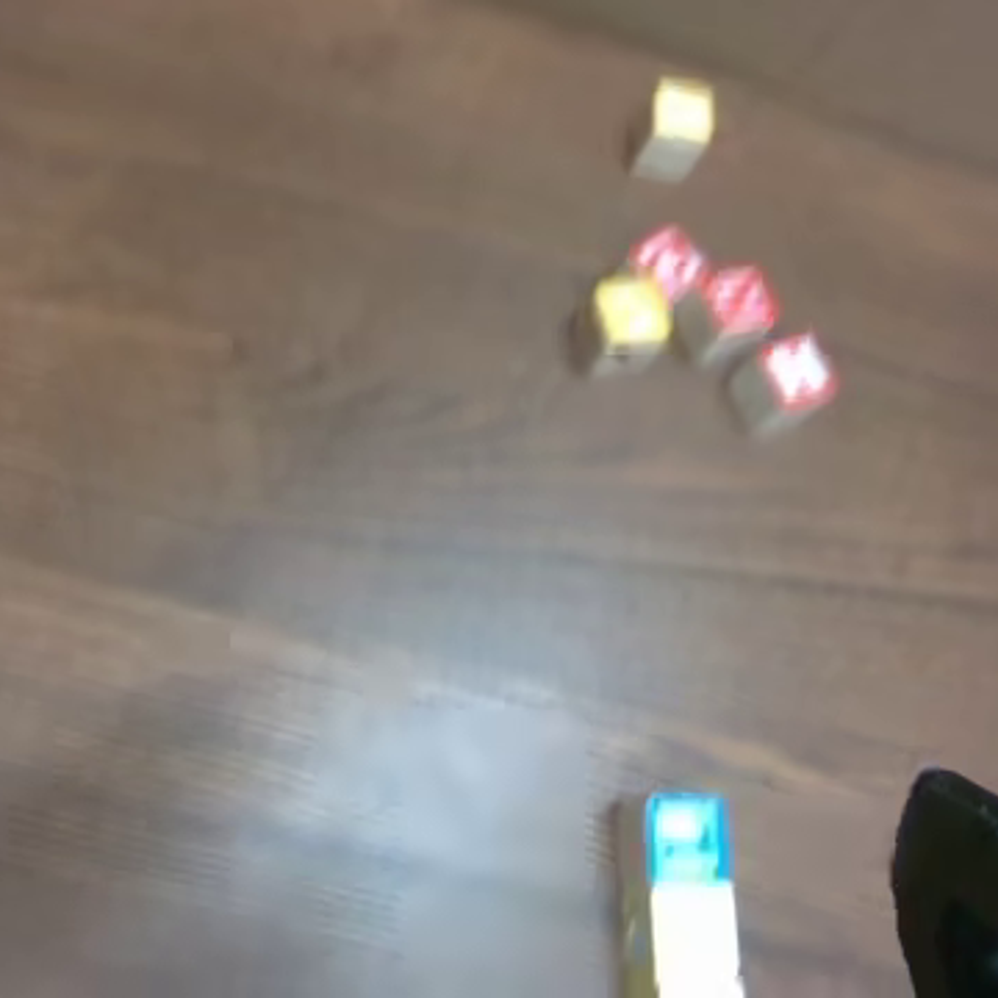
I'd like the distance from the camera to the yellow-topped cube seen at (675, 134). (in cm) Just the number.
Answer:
44.4
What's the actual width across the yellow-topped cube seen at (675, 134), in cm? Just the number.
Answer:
3.4
